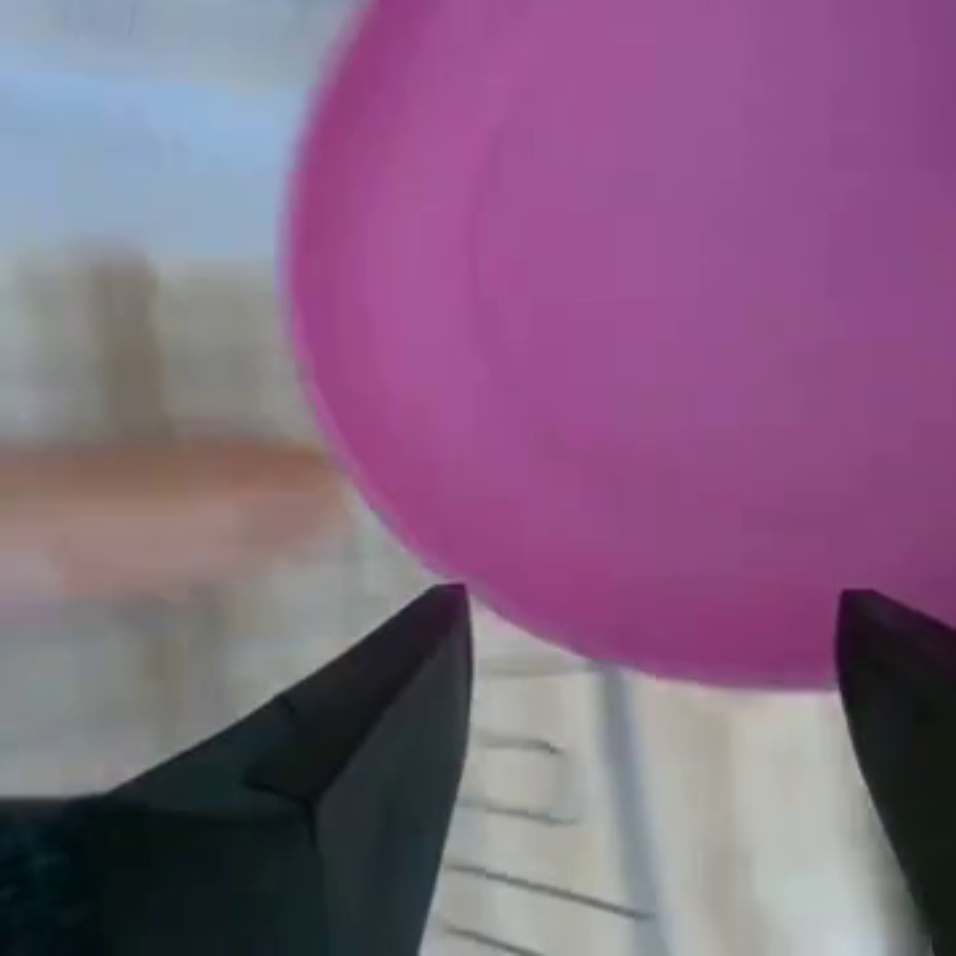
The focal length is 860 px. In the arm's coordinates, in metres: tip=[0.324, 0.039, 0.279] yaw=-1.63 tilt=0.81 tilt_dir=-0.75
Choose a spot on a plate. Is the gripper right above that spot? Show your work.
Plate: pixel (837, 317)
Going straight down, the gripper lands at: (212, 668)
Offset right in the picture ≈ 0.077 m
Offset up in the picture ≈ 0.075 m
Picture right, in the arm's axes = (cos(yaw), sin(yaw)) = (cos(-1.63), sin(-1.63)) = (-0.059, -0.998)
Picture up, in the arm's axes = (-sin(yaw), cos(yaw)) = (0.998, -0.059)
Move = offset right * picture right + offset up * picture up = 0.077 * (-0.059, -0.998) + 0.075 * (0.998, -0.059) = (0.070, -0.081) m
Goal = tip + move = (0.324, 0.039) + (0.070, -0.081) = (0.394, -0.042) m
Length of the move = sqrt(0.070^2 + (-0.081)^2) = 0.107 m
Lined up (within 0.02 m)? 0.107 >= 0.02, so no
